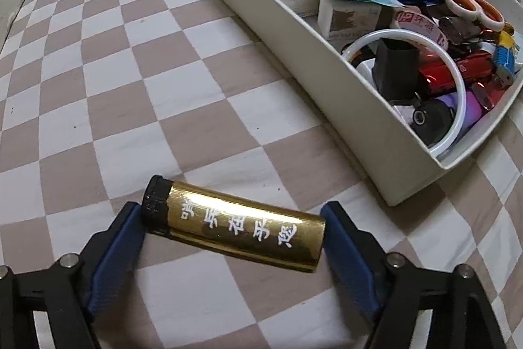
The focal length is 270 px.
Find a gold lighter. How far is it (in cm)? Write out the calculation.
Location: (214, 220)
Edge pixels: (225, 253), (239, 197)
Apparent span = sqrt((239 - 225)^2 + (253 - 197)^2) = 58 px
Actual span ≈ 2.4 cm
Distance from the camera = focal length * actual span / apparent span = 270 * 2.4 / 58 = 11.2 cm
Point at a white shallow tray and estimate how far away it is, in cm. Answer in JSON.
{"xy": [401, 165], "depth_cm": 9.2}
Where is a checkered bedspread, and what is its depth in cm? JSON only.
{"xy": [127, 74], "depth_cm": 16.4}
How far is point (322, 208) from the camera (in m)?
0.110
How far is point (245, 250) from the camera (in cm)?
10.0
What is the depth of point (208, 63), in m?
0.165
